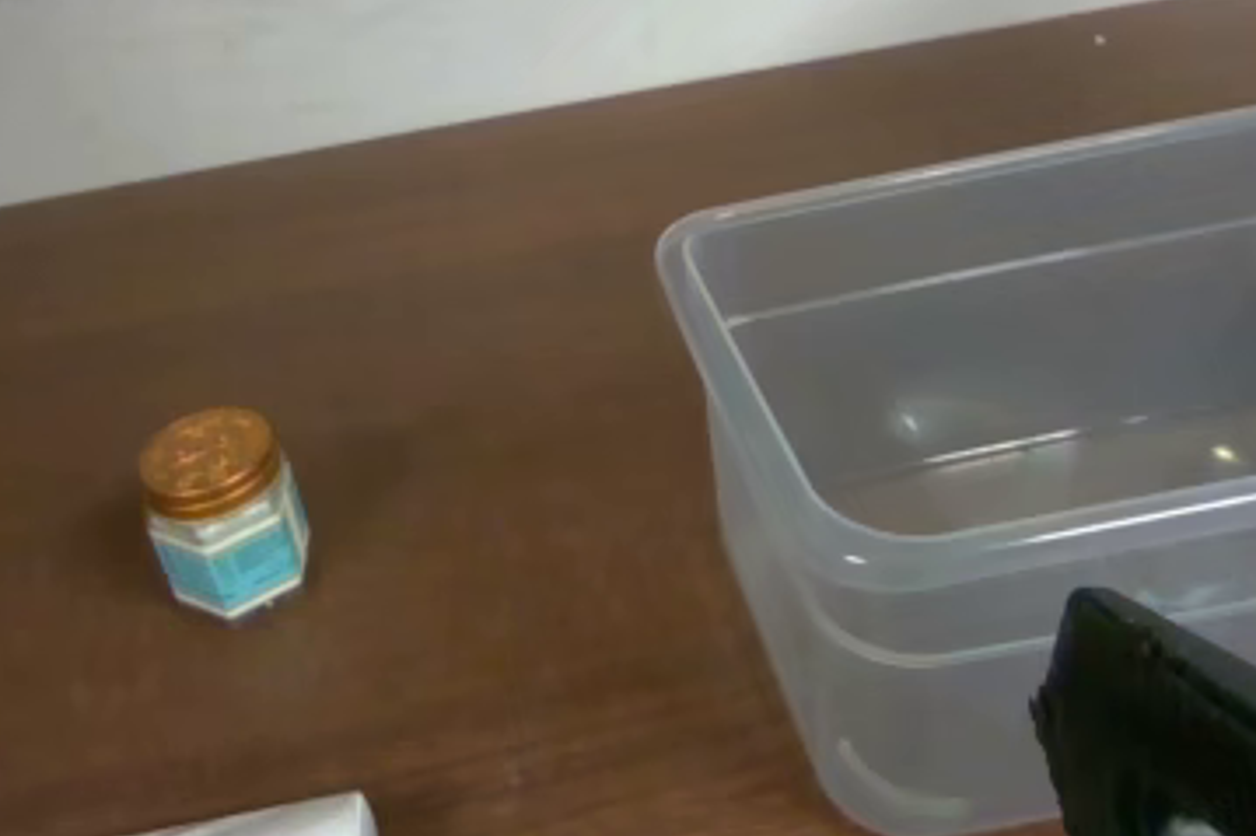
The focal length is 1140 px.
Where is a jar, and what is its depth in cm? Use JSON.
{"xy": [229, 526], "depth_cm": 31.5}
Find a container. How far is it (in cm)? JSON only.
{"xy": [1058, 351], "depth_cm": 33.3}
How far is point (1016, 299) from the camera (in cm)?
32.3
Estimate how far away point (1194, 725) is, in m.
0.075
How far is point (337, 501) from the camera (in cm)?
37.3
